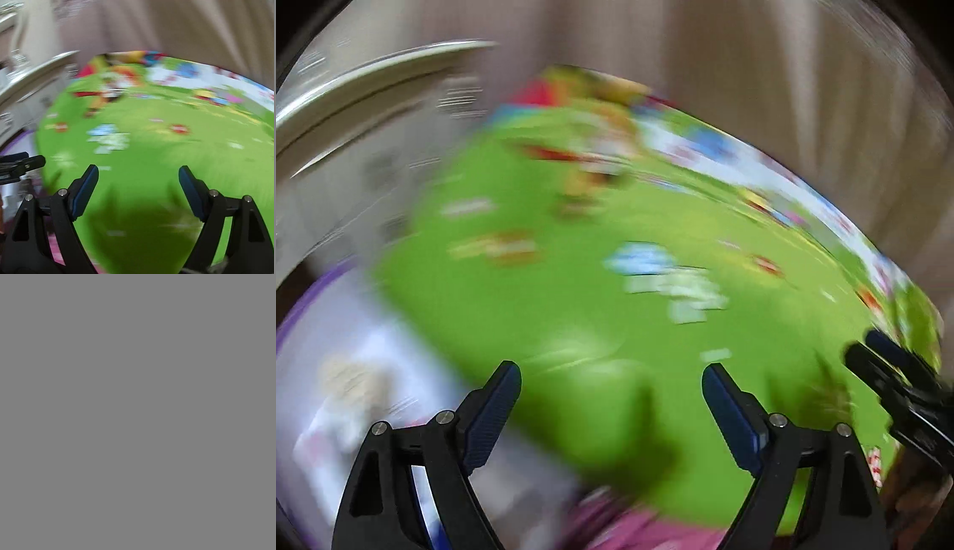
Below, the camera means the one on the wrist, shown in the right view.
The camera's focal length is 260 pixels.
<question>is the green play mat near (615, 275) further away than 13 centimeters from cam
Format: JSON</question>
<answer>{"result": true}</answer>
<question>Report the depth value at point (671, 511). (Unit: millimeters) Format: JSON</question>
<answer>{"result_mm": 112}</answer>
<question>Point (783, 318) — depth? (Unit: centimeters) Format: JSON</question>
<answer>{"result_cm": 22.9}</answer>
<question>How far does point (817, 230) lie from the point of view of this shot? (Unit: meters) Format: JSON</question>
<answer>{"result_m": 0.387}</answer>
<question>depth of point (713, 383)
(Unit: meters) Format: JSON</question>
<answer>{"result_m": 0.099}</answer>
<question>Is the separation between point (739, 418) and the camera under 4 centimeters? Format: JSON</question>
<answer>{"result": false}</answer>
